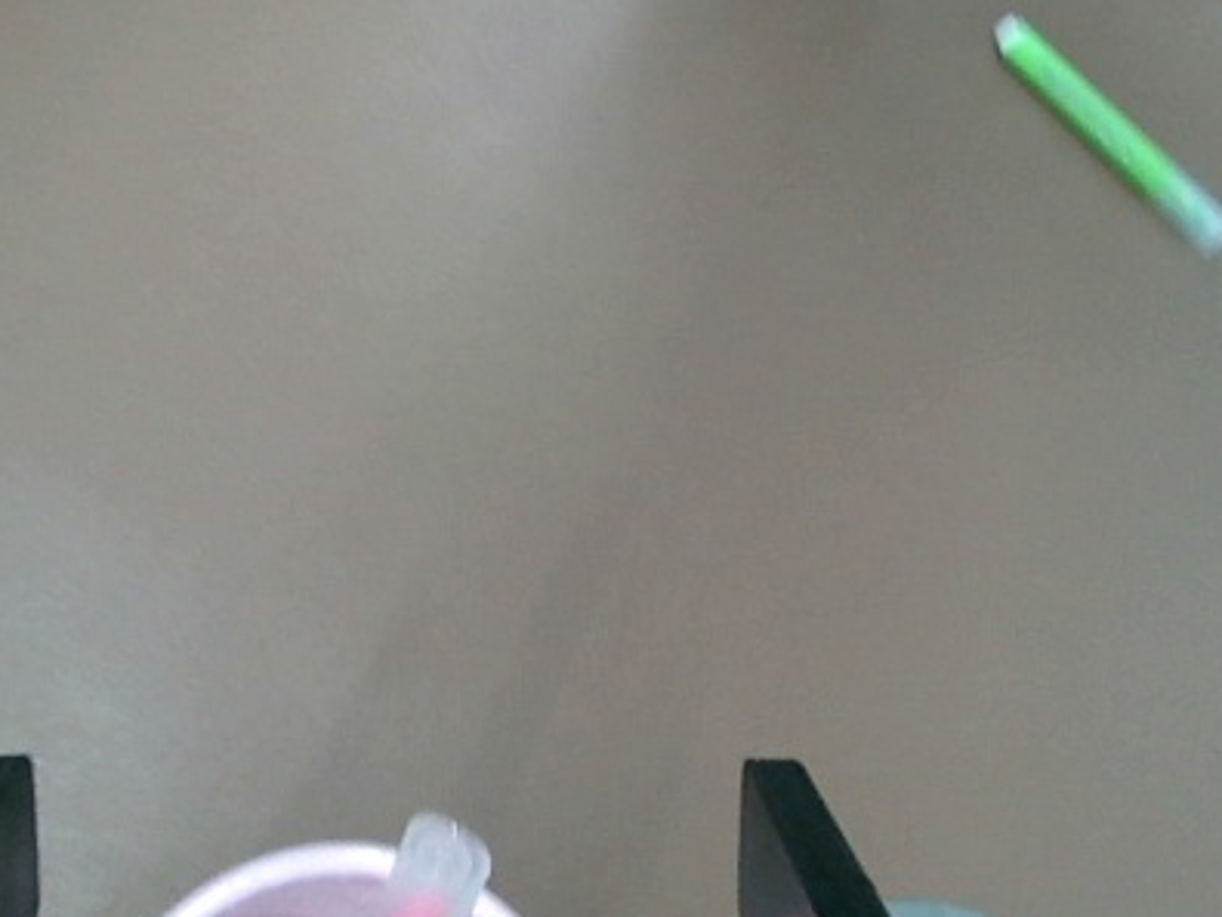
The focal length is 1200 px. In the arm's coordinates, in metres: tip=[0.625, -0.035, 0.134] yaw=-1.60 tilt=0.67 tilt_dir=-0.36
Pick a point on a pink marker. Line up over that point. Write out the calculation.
Pink marker: at (436, 887)
Going straight down, the gripper lands at: (338, 840)
Error right in the image: about 0.016 m
Error up in the image: about -0.008 m
Image right, in the arm's axes = (cos(yaw), sin(yaw)) = (cos(-1.60), sin(-1.60)) = (-0.029, -1.000)
Image up, in the arm's axes = (-sin(yaw), cos(yaw)) = (1.000, -0.029)
Move = error right * image right + error up * image up = 0.016 * (-0.029, -1.000) + (-0.008) * (1.000, -0.029) = (-0.008, -0.016) m
New position = tip + move = (0.625, -0.035) + (-0.008, -0.016) = (0.617, -0.051) m
Length of the move = sqrt((-0.008)^2 + (-0.016)^2) = 0.018 m
Already lined up (within 0.02 m)? 0.018 < 0.02, so yes
